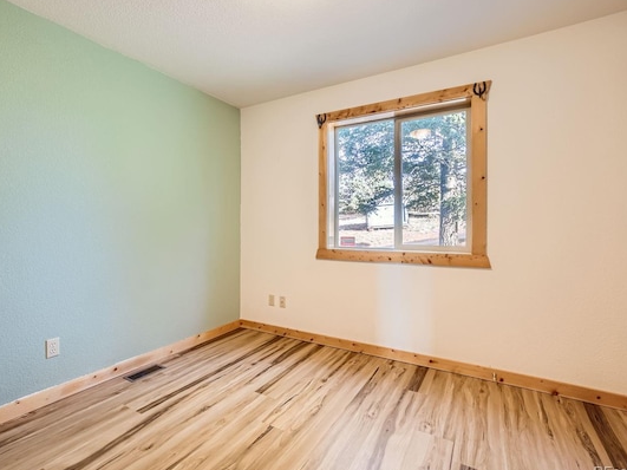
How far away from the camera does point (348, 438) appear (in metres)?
1.63

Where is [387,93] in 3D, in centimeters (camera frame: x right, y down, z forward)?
(62, -121, 261)

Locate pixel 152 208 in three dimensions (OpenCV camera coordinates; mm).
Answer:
(-1356, -225, 2434)

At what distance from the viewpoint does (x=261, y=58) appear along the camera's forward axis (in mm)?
2309

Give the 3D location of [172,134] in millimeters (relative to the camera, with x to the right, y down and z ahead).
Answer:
(-1258, -899, 2580)

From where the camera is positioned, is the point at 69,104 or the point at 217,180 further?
the point at 217,180

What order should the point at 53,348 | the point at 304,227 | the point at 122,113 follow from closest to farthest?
1. the point at 53,348
2. the point at 122,113
3. the point at 304,227

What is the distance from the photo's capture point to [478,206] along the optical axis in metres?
2.31

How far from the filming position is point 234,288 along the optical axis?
3300 millimetres

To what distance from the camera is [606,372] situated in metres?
2.02

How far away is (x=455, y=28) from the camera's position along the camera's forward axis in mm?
2051

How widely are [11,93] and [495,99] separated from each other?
3152mm

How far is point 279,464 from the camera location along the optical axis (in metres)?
1.42

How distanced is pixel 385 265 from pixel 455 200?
2.48ft

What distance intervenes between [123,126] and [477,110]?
8.74 feet

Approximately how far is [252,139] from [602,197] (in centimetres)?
289

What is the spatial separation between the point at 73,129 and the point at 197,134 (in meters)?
1.06

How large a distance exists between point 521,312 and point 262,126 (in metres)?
2.80

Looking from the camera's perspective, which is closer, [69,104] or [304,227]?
[69,104]

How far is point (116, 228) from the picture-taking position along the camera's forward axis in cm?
218

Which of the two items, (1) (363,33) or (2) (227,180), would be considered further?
(2) (227,180)

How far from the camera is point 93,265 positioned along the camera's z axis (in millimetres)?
2041

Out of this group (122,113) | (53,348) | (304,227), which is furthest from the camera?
(304,227)
